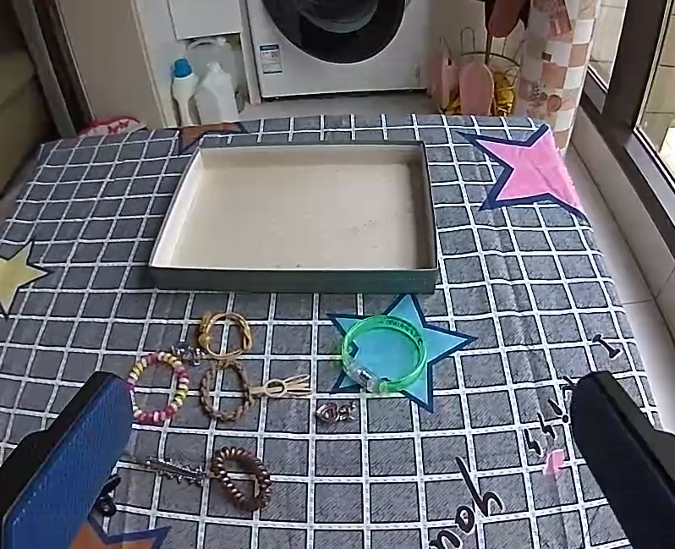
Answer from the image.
Which is nearest the camera out of the point at <317, 390> and the point at <51, 87>? Answer in JSON. Answer: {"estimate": "point at <317, 390>"}
How far does the camera sit from the point at <301, 334> (m)? Answer in JSON. Answer: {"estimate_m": 0.489}
Hey, which is nearer the camera, the point at <65, 200> or the point at <639, 325>? Answer in JSON. Answer: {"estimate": "point at <65, 200>"}
Are the camera and the point at <315, 57> separated by more than 4 meters? Answer in JSON. Answer: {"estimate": false}
Taking 0.67 meters as the threshold, is the point at <562, 91> beyond it from the camera? Answer in JSON. Answer: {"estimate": true}
